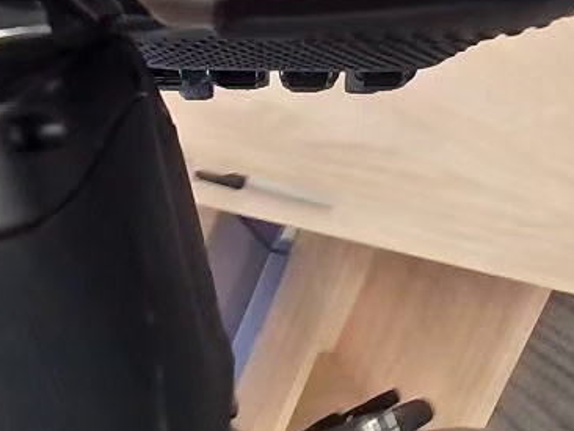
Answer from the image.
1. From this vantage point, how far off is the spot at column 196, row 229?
Around 76 millimeters.
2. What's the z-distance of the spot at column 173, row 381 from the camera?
Around 64 millimeters.
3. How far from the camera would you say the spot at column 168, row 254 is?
Around 64 millimeters.
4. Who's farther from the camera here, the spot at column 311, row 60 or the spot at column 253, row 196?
The spot at column 253, row 196.
